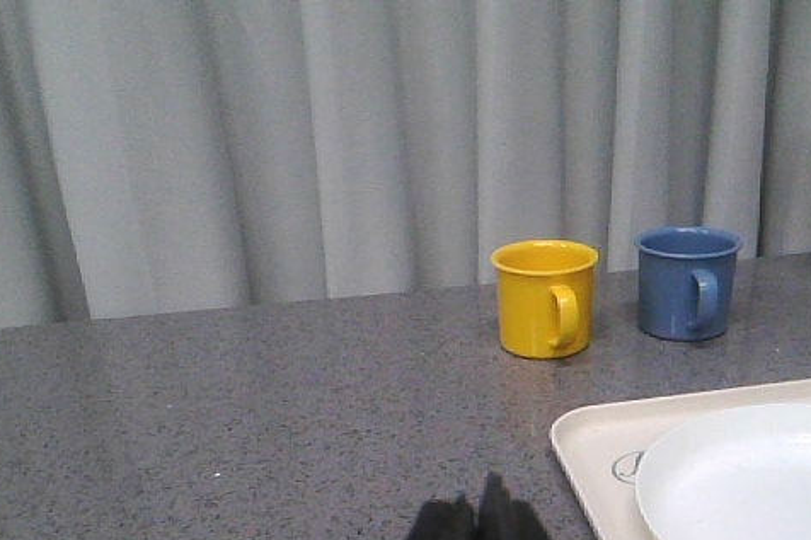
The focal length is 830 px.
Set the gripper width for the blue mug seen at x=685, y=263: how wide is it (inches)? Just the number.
2.6
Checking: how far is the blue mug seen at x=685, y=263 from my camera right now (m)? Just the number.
0.581
